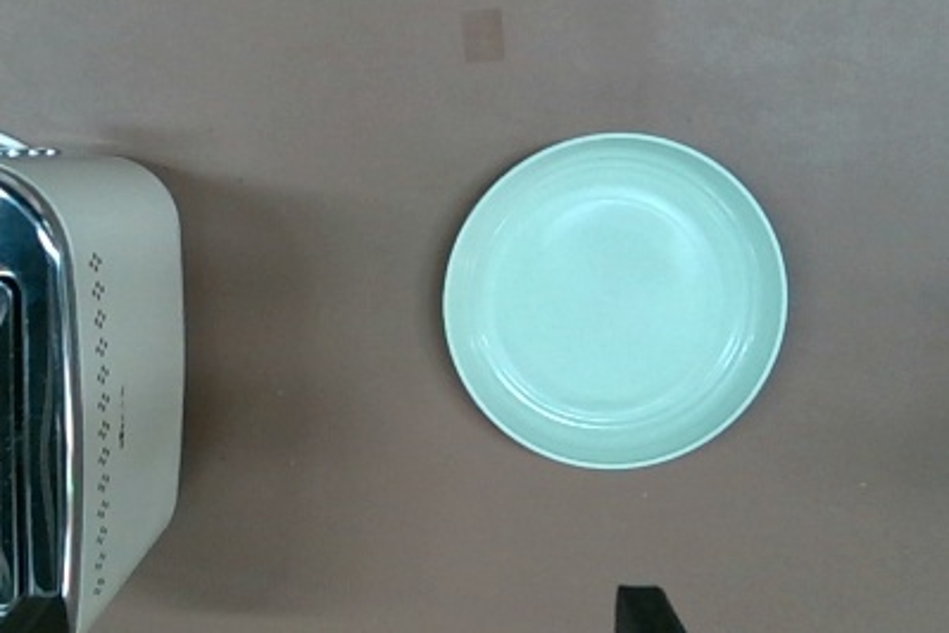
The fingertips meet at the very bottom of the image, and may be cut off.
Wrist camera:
Query: What's the forward offset of the toaster at (101,370) from the fingertips along the tool axis?
(a) 0.37 meters
(b) 0.26 meters
Result: (b) 0.26 meters
Query: The toaster at (101,370) — left of the gripper or not?
(a) No
(b) Yes
Result: (b) Yes
